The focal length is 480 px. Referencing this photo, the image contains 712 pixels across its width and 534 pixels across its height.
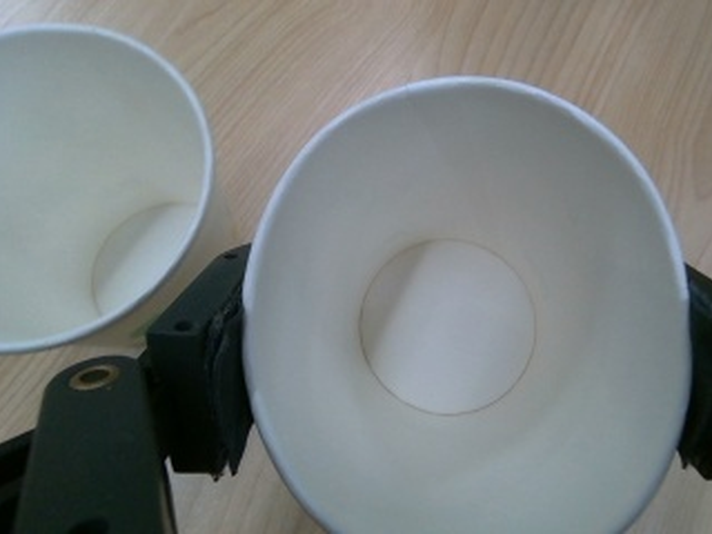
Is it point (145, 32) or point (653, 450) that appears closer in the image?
point (653, 450)

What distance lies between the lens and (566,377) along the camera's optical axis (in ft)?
0.312

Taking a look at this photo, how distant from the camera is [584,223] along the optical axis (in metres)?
0.087

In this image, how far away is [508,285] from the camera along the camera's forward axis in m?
0.128

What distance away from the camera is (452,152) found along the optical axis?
3.62 inches

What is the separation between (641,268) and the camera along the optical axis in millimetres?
79

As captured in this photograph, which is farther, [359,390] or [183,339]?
[359,390]

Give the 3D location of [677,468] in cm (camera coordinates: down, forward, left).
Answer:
(6.9, 15.7, -11.0)

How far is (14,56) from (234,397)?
0.098 meters

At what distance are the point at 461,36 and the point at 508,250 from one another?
130 mm

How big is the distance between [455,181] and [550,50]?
0.146 m

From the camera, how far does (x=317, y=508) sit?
7.0 cm

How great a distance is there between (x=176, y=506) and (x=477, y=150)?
0.464 feet

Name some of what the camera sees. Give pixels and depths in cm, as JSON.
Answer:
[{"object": "cup", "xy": [466, 210], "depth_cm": 11.4}]

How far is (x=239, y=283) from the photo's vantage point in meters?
0.083

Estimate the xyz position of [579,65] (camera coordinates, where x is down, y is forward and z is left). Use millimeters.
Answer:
(-88, 204, -98)

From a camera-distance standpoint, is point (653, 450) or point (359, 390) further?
point (359, 390)

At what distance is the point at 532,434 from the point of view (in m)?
0.092
